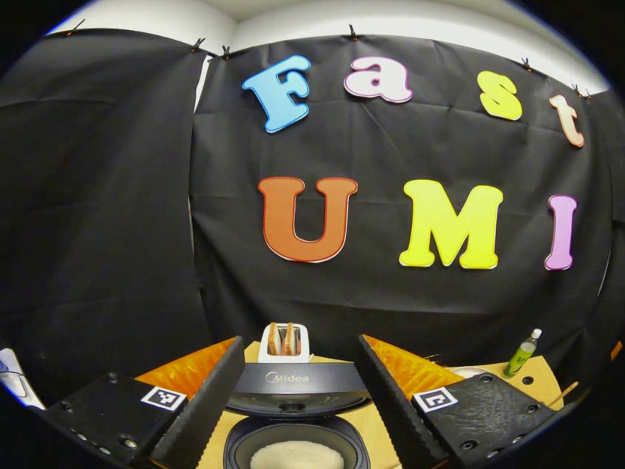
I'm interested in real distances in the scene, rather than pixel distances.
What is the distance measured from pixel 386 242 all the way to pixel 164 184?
0.751 m

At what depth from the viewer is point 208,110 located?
74.2 cm

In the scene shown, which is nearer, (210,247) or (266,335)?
(266,335)

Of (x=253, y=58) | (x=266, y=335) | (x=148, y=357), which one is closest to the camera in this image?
(x=266, y=335)

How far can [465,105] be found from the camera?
550mm

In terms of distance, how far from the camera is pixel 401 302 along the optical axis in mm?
700

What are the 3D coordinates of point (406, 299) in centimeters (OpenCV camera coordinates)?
(29.9, 23.2, 69.7)

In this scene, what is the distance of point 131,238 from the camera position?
0.594 metres

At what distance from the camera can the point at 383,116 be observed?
64.8 centimetres

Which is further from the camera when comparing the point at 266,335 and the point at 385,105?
the point at 385,105

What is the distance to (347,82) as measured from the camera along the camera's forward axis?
0.637m

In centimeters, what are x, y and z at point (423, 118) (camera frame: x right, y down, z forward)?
(34.6, -41.2, 60.8)

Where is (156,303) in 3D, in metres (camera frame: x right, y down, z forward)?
(-0.538, 0.269, 0.669)

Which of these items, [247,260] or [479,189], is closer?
[479,189]

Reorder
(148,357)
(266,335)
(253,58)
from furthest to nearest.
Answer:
1. (253,58)
2. (148,357)
3. (266,335)

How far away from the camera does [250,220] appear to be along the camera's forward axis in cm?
78.3

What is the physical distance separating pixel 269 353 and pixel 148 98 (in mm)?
950

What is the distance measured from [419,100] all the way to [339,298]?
773mm

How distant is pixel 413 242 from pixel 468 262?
0.205 metres

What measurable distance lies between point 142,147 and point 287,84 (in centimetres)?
54.3

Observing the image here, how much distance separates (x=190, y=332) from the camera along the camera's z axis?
2.572 ft

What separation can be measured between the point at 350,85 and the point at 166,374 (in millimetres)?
865

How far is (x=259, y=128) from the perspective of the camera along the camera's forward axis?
0.740 m
